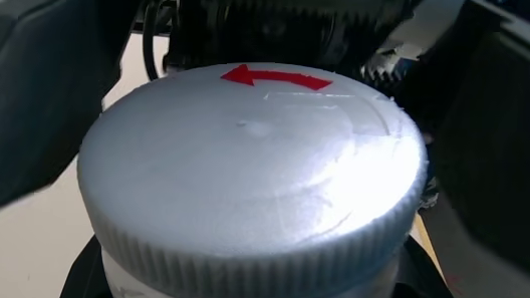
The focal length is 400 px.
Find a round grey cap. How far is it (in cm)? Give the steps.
Location: (254, 186)
Opposite edges: (79, 185), (422, 185)
Apparent size = 422 - 79 = 343 px
Actual size ≈ 5.6 cm
Depth = focal length * actual size / apparent size = 400 * 5.6 / 343 = 6.5 cm
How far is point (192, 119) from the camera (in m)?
0.076
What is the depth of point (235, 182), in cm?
6.3
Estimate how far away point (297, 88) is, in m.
0.082
